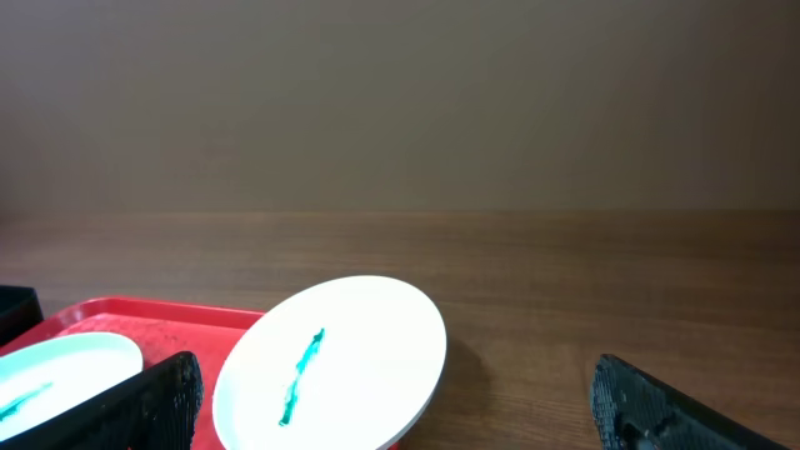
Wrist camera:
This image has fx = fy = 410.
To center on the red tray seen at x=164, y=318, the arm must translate left.
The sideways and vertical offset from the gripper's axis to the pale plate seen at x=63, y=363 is 12.3 inches to the left and 8.0 inches down.
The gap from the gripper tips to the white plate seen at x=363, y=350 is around 10.1 inches.
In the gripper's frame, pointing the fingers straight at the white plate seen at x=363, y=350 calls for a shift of 1.1 inches to the left and 6.6 inches down.
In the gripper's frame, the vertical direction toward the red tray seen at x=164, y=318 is down.
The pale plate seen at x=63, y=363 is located 16.9 inches from the end effector's fingertips.
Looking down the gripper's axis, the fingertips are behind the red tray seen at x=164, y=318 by 10.9 inches.
